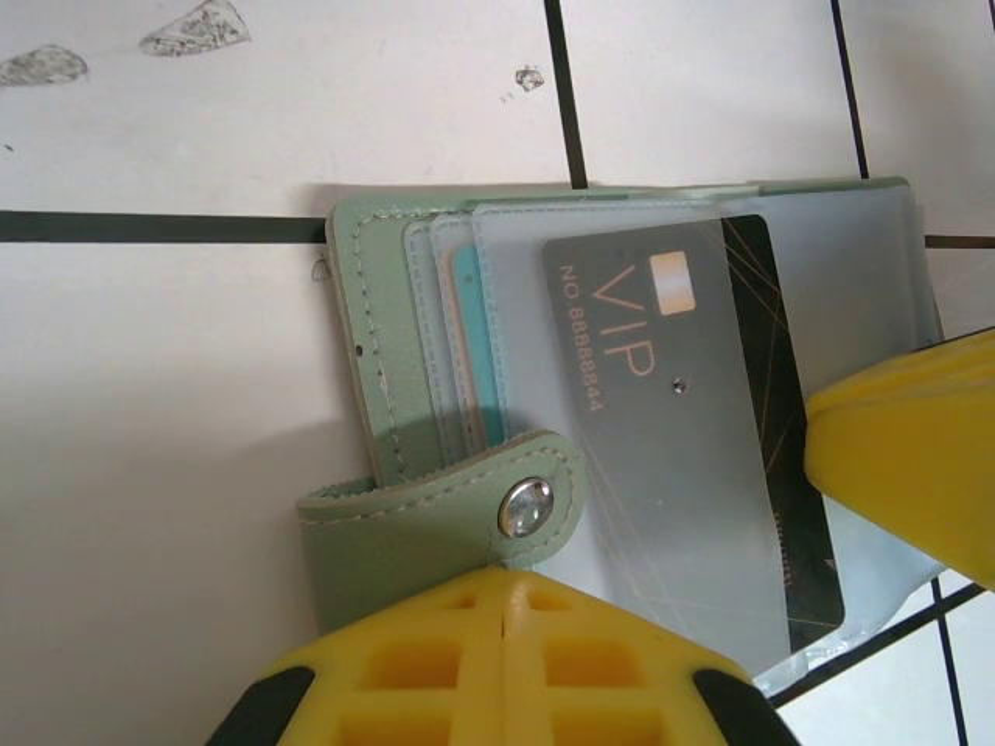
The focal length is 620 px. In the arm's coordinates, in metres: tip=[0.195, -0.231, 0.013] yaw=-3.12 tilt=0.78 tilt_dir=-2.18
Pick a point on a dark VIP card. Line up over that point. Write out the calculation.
Dark VIP card: at (653, 389)
Where the gripper would land: (482, 592)
Error right in the image ≈ 0.029 m
Error up in the image ≈ 0.033 m
Image right, in the arm's axes = (cos(yaw), sin(yaw)) = (cos(-3.12), sin(-3.12)) = (-1.000, -0.022)
Image up, in the arm's axes = (-sin(yaw), cos(yaw)) = (0.022, -1.000)
Move = error right * image right + error up * image up = 0.029 * (-1.000, -0.022) + 0.033 * (0.022, -1.000) = (-0.028, -0.034) m
New position = tip + move = (0.195, -0.231) + (-0.028, -0.034) = (0.167, -0.265) m
Length of the move = sqrt((-0.028)^2 + (-0.034)^2) = 0.044 m
Lined up to begin with (within 0.02 m)? 0.044 >= 0.02, so no
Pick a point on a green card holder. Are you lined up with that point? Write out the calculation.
Green card holder: at (366, 311)
Where the gripper would land: (482, 592)
Error right in the image ≈ -0.023 m
Error up in the image ≈ 0.043 m
Image right, in the arm's axes = (cos(yaw), sin(yaw)) = (cos(-3.12), sin(-3.12)) = (-1.000, -0.022)
Image up, in the arm's axes = (-sin(yaw), cos(yaw)) = (0.022, -1.000)
Move = error right * image right + error up * image up = -0.023 * (-1.000, -0.022) + 0.043 * (0.022, -1.000) = (0.024, -0.042) m
New position = tip + move = (0.195, -0.231) + (0.024, -0.042) = (0.219, -0.273) m
Length of the move = sqrt(0.024^2 + (-0.042)^2) = 0.048 m
Lined up (within 0.02 m)? 0.048 >= 0.02, so no
